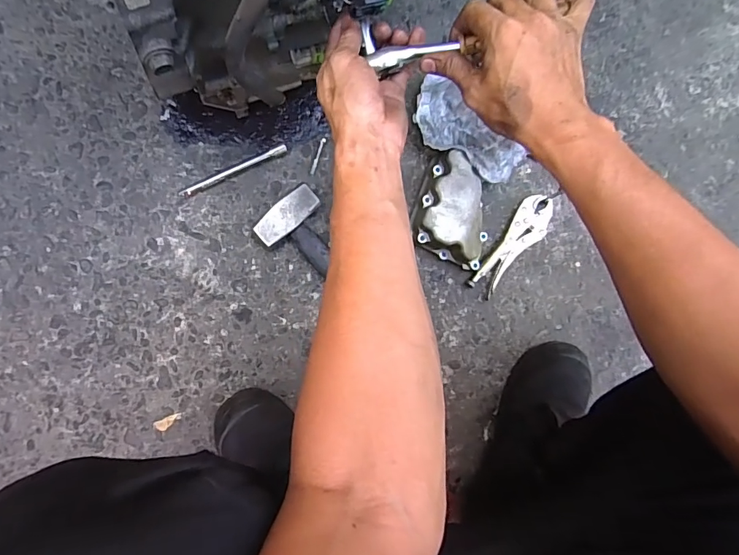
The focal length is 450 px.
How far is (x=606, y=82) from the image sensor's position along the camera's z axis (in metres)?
0.720

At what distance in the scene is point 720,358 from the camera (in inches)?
11.56

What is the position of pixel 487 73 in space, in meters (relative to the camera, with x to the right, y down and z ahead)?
(0.091, -0.159, 0.359)

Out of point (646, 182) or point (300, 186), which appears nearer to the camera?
point (646, 182)

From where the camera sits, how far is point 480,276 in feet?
2.134

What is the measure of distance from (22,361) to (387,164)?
487 millimetres

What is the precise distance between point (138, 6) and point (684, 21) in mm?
834

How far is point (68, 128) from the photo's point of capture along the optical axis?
0.526 meters

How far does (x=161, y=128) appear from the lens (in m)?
0.558

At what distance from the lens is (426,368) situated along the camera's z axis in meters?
0.286

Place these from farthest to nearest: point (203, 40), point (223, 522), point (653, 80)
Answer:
point (653, 80), point (203, 40), point (223, 522)

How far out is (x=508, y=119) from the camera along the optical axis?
1.182 ft

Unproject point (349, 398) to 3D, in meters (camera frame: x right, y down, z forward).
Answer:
(-0.012, 0.071, 0.263)

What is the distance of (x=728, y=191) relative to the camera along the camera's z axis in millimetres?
773

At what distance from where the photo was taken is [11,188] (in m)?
0.507

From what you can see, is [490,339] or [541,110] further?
[490,339]

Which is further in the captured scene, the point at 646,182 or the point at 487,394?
the point at 487,394

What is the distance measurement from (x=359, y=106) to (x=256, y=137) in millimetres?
278

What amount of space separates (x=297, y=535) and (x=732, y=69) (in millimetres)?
960

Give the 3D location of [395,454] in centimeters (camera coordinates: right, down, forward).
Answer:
(1.4, 9.9, 25.2)

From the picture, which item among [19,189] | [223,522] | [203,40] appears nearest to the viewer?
[223,522]

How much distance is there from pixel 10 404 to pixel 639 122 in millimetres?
959

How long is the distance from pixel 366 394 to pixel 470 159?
0.429 metres
